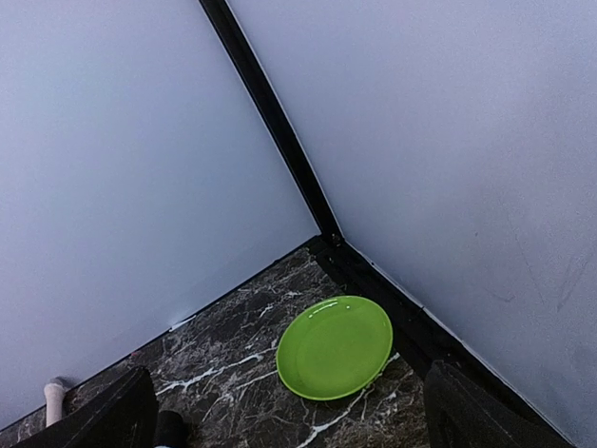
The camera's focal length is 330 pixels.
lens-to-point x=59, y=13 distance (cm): 33
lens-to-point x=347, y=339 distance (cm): 39
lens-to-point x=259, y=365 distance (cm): 42
